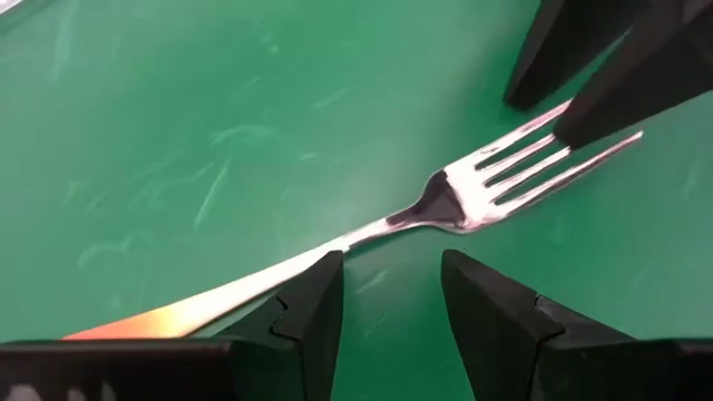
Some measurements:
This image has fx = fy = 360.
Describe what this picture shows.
A shiny fork lies diagonally on a scuffed green surface, with black gripper jaws at the bottom edge and another pair of black fingers over its tines at the upper right.
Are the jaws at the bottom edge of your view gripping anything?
No, the jaws at the bottom are apart with nothing gripped between them.
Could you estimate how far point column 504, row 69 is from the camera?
Somewhere near 14.6 centimeters.
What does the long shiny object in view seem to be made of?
It seems to be made of polished metal.
